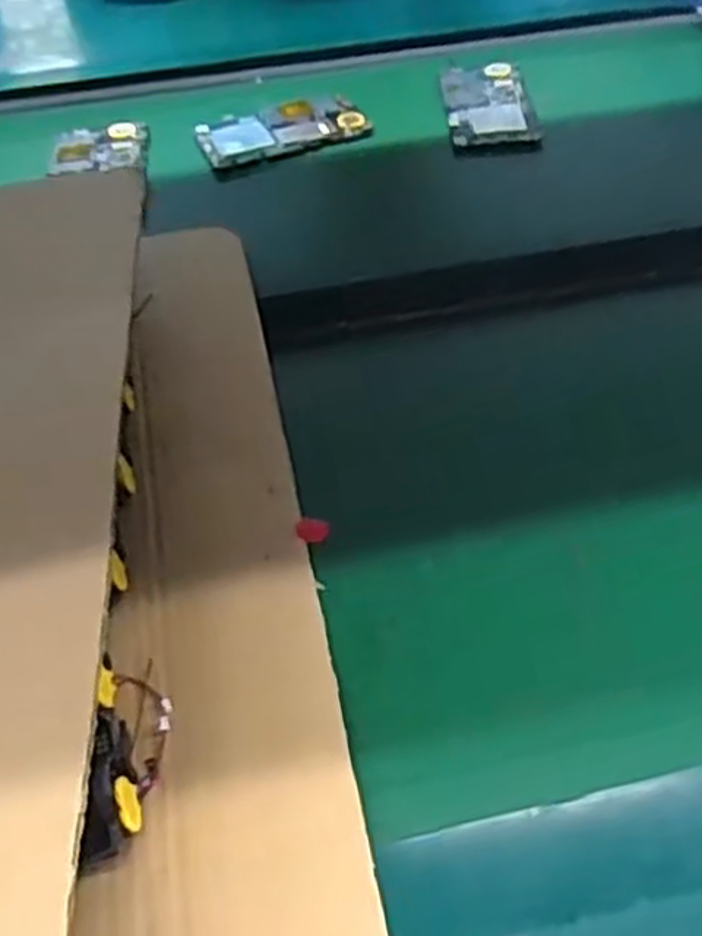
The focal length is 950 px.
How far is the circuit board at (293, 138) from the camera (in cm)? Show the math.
Edges: (199, 150), (362, 111)
Actual size ~ 12.5 cm
Size in the image = sqrt((362 - 199)**2 + (150 - 111)**2) = 168 px
Depth = focal length * actual size / size in the image = 950 * 12.5 / 168 = 70.7 cm
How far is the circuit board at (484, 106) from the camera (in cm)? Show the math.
Edges: (442, 106), (532, 106)
Actual size ~ 6.9 cm
Size in the image = 532 - 442 = 90 px
Depth = focal length * actual size / size in the image = 950 * 6.9 / 90 = 72.8 cm
